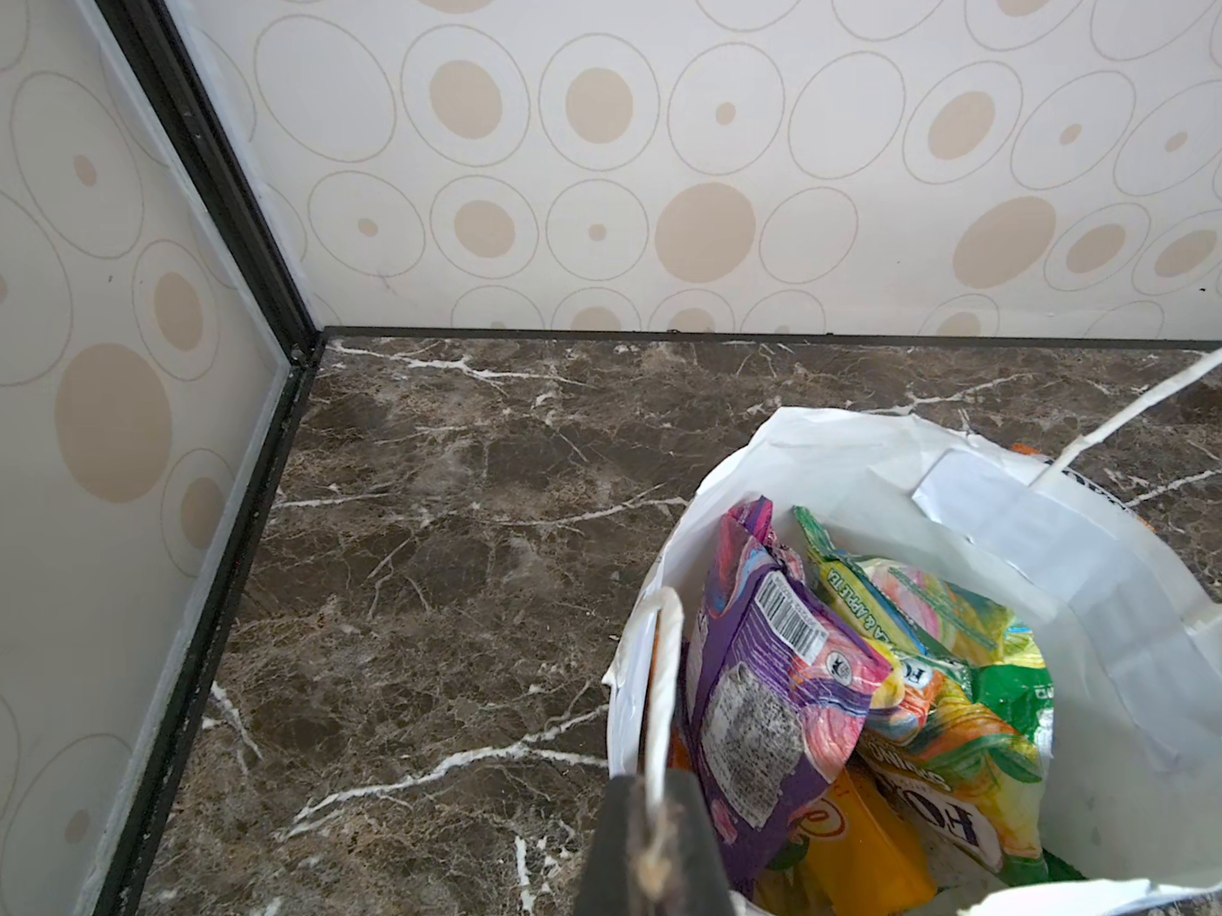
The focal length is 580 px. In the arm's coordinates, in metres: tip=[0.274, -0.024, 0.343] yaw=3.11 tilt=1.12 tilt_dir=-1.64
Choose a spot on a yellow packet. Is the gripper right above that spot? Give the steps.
Yellow packet: at (871, 846)
Spot straight below the gripper: (605, 914)
Error right in the image ≈ 0.112 m
Error up in the image ≈ 0.016 m
Image right, in the arm's axes = (cos(yaw), sin(yaw)) = (cos(3.11), sin(3.11)) = (-1.000, 0.032)
Image up, in the arm's axes = (-sin(yaw), cos(yaw)) = (-0.032, -1.000)
Move = error right · image right + error up · image up = 0.112 · (-1.000, 0.032) + 0.016 · (-0.032, -1.000) = (-0.113, -0.012) m
Target = tip + move = (0.274, -0.024) + (-0.113, -0.012) = (0.161, -0.036) m
Distance to move = √((-0.113)² + (-0.012)²) = 0.114 m
Lined up (within 0.02 m)? 0.114 ≥ 0.02, so no
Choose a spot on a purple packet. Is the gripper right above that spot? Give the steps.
Purple packet: at (771, 693)
Spot straight below the gripper: (605, 914)
Error right in the image ≈ 0.060 m
Error up in the image ≈ 0.060 m
Image right, in the arm's axes = (cos(yaw), sin(yaw)) = (cos(3.11), sin(3.11)) = (-1.000, 0.032)
Image up, in the arm's axes = (-sin(yaw), cos(yaw)) = (-0.032, -1.000)
Move = error right · image right + error up · image up = 0.060 · (-1.000, 0.032) + 0.060 · (-0.032, -1.000) = (-0.062, -0.058) m
Target = tip + move = (0.274, -0.024) + (-0.062, -0.058) = (0.212, -0.082) m
Distance to move = √((-0.062)² + (-0.058)²) = 0.085 m
Lined up (within 0.02 m)? 0.085 ≥ 0.02, so no
